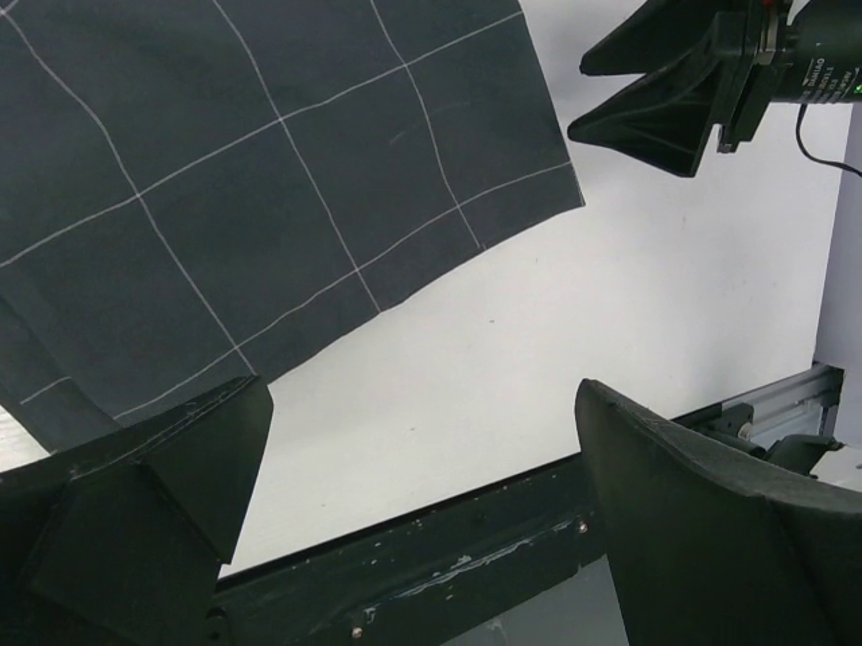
Does aligning the hand with the dark grid cloth seen at (237, 175) involve moving right? Answer yes or no.
Answer:
No.
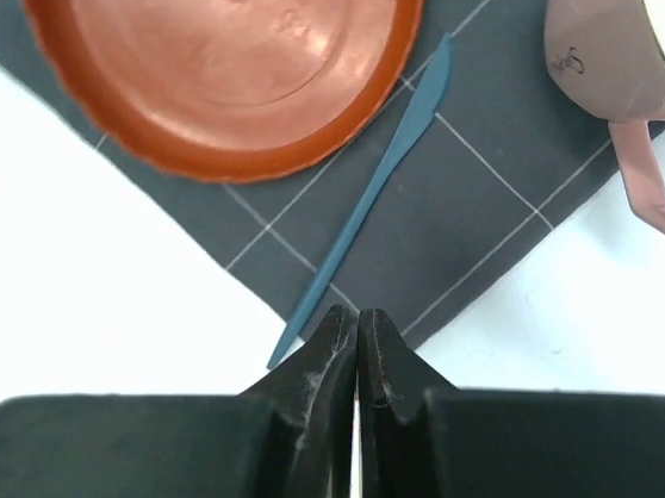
Does aligning the hand with the slim blue utensil seen at (420, 114) involve moving right? Answer yes or no.
Answer:
Yes.
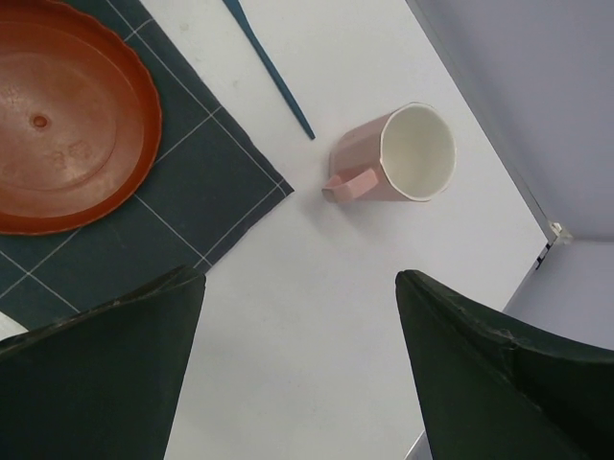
Does aligning the hand with the dark blue utensil seen at (291, 101) involve moving right? Answer yes or no.
Answer:
No.
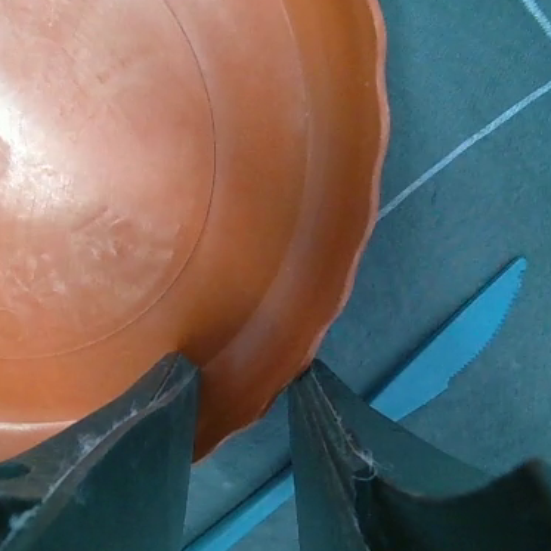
Does aligning the hand with the blue knife seen at (476, 322) involve moving right? Answer yes or no.
Answer:
Yes.
